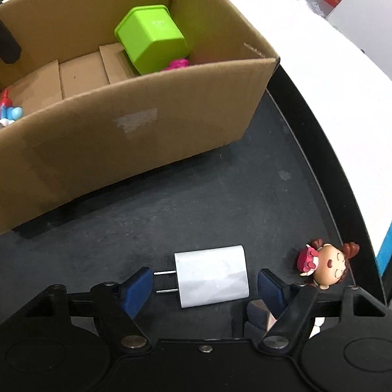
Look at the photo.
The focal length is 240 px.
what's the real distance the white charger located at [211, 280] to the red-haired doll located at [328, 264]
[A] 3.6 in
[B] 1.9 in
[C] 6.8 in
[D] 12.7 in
[A] 3.6 in
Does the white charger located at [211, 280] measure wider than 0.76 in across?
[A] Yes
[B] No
[A] Yes
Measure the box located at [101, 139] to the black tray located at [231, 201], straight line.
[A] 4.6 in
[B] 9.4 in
[A] 4.6 in
